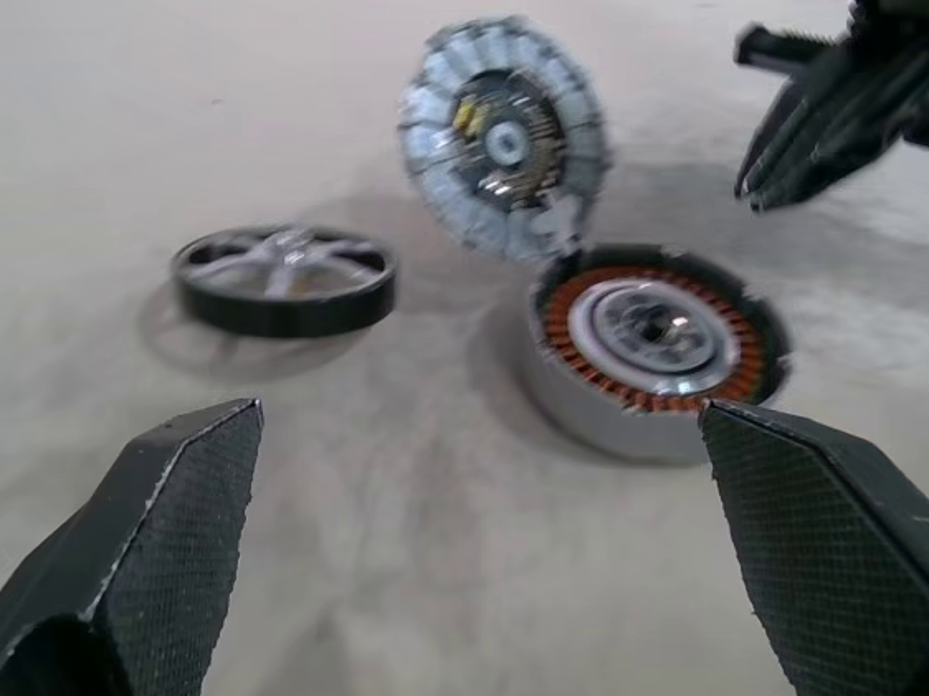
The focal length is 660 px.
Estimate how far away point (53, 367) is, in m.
0.232
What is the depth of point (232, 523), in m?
0.091
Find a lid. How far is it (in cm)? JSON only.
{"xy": [506, 149], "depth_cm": 25.4}
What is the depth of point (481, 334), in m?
0.256
